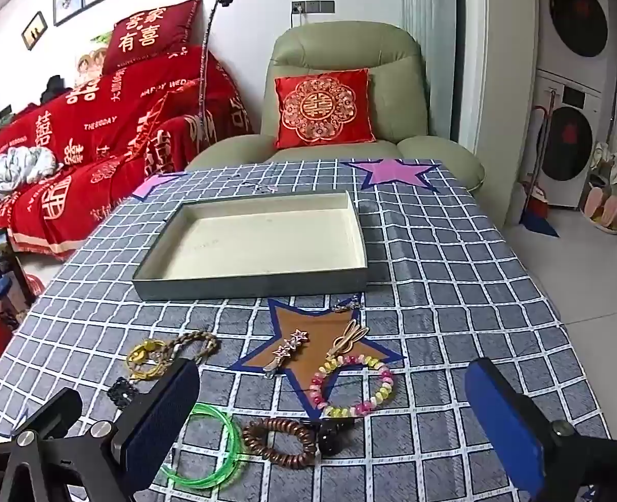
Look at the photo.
The camera sees point x=455, y=221 at a depth of 19 inches.
From the camera's viewpoint, the closer of point x=487, y=87 and point x=398, y=22 is point x=487, y=87.
The estimated depth of point x=244, y=59 from the camera is 66 inches.
From the camera's viewpoint, the closer of point x=329, y=79 and point x=355, y=443 is point x=355, y=443.
